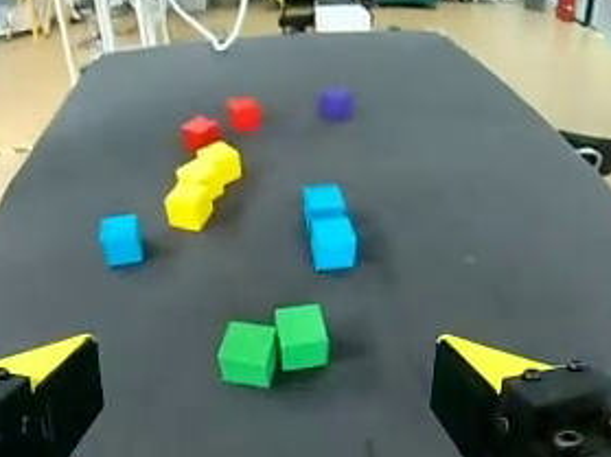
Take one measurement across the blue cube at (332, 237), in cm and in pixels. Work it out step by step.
Physical size ≈ 4.3 cm
Edge pixels: (331, 216), (336, 270)
Size in the image = √((336 − 331)² + (270 − 216)²) = 54 px
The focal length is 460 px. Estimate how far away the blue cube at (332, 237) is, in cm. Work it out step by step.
Depth = focal length × physical size ÷ size in the image = 460 × 4.3 ÷ 54 = 36.6 cm
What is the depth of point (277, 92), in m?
0.635
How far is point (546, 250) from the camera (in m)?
0.359
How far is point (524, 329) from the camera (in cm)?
29.5
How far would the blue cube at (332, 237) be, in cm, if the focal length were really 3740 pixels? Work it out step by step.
Depth = focal length × physical size ÷ size in the image = 3740 × 4.3 ÷ 54 = 297.8 cm
